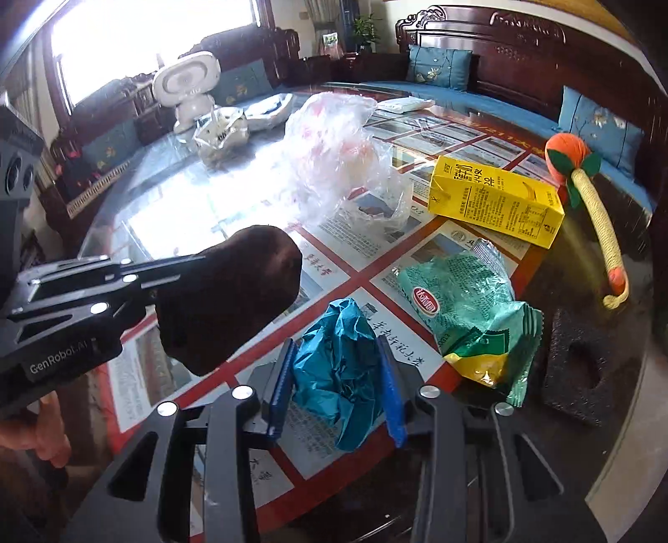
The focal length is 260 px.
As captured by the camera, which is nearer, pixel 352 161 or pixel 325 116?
pixel 325 116

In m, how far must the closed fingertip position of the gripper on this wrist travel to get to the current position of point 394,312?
0.045

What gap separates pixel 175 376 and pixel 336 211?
0.529ft

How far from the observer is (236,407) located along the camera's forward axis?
0.221ft

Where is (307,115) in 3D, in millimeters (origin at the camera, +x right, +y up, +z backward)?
(-19, 122, -162)

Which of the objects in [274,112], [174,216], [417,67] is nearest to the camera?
[174,216]

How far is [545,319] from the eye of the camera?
0.127 metres

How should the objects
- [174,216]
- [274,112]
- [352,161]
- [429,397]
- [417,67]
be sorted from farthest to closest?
[417,67], [274,112], [174,216], [352,161], [429,397]

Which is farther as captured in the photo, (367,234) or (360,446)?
(367,234)

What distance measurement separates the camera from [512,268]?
158mm

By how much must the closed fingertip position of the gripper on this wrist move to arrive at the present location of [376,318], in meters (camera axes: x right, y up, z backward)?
(0.025, 0.014, -0.019)

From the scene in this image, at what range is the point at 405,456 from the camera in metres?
0.097

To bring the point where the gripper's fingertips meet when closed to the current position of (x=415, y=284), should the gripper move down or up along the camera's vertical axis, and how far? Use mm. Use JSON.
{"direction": "up", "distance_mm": 34}

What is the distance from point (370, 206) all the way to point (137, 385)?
23.7cm

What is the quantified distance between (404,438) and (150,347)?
17.9 cm

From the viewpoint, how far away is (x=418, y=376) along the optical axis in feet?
0.289

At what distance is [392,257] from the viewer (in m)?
0.179

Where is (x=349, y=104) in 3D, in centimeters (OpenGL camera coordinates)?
(1.2, 12.6, -15.2)

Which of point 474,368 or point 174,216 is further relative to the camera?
point 174,216

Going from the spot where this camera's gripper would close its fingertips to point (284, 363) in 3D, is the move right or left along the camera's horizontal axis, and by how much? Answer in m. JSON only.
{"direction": "left", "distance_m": 0.020}

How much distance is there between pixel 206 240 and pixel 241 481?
221 mm

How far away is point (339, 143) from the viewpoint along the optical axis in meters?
0.174

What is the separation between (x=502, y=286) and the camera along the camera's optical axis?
117mm

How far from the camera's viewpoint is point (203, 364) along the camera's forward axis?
11.2 cm

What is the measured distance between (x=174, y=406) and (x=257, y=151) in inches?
15.49

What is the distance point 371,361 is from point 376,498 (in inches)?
2.71

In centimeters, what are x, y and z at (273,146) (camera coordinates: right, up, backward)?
(-9.4, 21.5, -36.5)
